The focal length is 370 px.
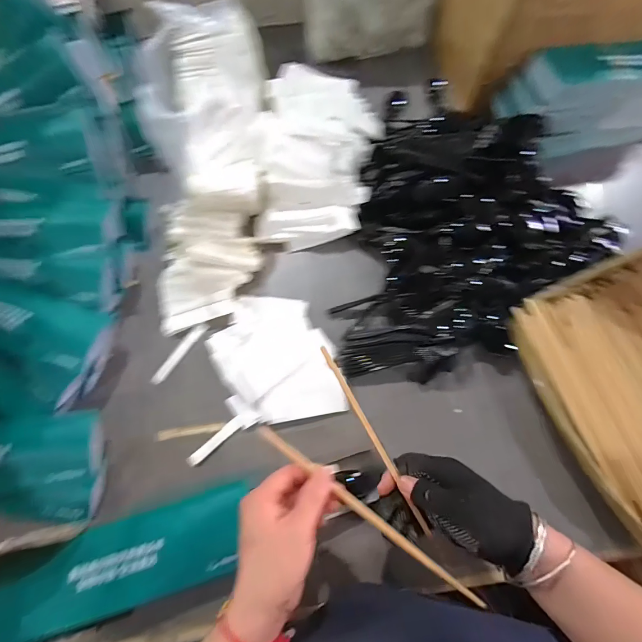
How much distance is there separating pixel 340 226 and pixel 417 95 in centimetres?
32.5

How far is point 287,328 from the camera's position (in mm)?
486

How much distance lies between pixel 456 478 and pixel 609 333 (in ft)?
0.930

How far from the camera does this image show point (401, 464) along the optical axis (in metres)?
0.355

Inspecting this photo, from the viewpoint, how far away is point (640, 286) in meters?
0.480

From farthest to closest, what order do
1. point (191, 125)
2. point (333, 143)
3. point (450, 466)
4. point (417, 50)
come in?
1. point (417, 50)
2. point (333, 143)
3. point (191, 125)
4. point (450, 466)

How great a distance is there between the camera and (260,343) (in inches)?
18.48

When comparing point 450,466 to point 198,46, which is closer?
point 450,466

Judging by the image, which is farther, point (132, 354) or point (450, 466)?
point (132, 354)

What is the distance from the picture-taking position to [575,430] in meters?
0.419

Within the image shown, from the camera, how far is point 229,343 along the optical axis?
0.466 m

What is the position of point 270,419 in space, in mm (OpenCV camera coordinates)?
(-62, 122, 455)

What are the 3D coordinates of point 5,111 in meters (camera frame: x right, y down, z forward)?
(-0.416, -0.277, 0.485)

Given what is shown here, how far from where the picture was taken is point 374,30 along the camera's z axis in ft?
2.159

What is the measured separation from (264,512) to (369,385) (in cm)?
21.7

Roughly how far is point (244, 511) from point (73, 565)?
0.730 feet

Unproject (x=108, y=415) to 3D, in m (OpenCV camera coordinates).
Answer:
(-0.257, 0.114, 0.444)

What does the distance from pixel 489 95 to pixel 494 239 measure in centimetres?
27.4

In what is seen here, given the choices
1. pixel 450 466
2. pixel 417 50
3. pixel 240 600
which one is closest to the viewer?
pixel 240 600

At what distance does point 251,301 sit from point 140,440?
0.222 metres

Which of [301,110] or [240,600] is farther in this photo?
[301,110]

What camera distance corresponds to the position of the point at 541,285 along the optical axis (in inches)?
18.59

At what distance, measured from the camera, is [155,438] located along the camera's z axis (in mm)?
441
